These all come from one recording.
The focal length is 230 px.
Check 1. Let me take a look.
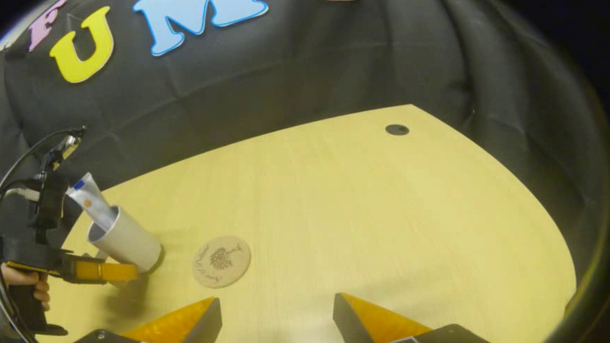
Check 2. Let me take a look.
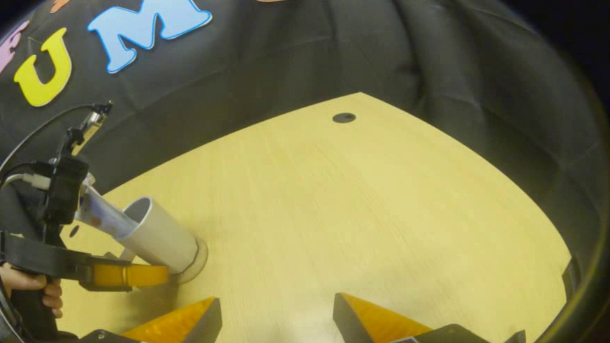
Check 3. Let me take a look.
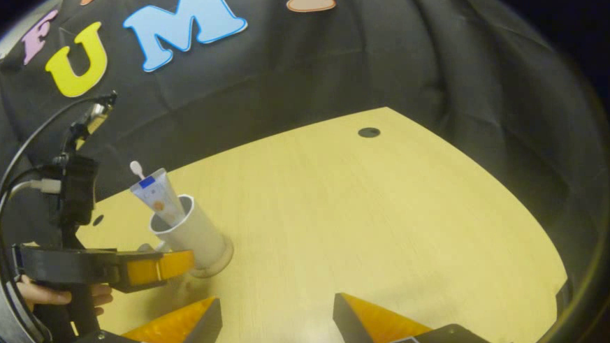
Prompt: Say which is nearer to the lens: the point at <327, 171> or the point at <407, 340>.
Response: The point at <407, 340>

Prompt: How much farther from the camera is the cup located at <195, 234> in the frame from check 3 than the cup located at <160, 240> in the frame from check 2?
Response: 3.8 centimeters

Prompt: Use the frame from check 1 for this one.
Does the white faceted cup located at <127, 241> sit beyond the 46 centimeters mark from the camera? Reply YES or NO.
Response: NO

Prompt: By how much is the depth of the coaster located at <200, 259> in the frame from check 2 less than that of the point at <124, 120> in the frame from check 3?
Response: 27.9 centimeters

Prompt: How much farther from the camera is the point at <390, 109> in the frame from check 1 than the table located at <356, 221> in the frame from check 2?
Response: 31.4 centimeters

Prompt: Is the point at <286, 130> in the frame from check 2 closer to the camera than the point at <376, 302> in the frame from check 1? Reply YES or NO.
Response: NO

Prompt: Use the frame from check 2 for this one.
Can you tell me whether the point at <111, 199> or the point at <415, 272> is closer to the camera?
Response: The point at <415, 272>

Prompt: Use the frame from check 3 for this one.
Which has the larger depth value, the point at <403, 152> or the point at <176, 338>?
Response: The point at <403, 152>

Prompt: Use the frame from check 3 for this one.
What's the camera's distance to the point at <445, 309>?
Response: 17.3 centimeters

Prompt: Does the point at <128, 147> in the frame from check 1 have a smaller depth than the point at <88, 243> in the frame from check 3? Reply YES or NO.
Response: NO

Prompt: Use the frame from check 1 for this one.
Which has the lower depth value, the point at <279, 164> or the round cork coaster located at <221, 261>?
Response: The round cork coaster located at <221, 261>

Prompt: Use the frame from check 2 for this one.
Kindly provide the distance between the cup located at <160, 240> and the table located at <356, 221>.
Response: 25.5 centimeters

